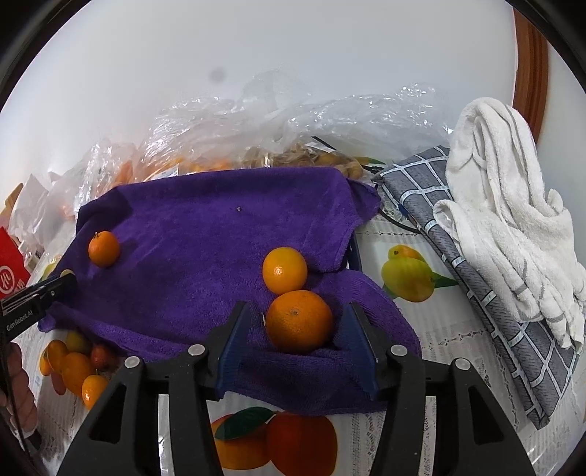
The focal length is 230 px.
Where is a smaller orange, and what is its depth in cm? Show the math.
Pixel: (284, 270)
Edge pixels: (262, 276), (306, 263)
Apparent size = √((306 − 262)² + (276 − 263)²) = 46 px
True size ≈ 3.2 cm
Depth = focal length × true size ÷ apparent size = 230 × 3.2 ÷ 46 = 16.0 cm
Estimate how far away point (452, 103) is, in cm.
25.7
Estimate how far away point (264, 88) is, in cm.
21.8
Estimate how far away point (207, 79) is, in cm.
25.7
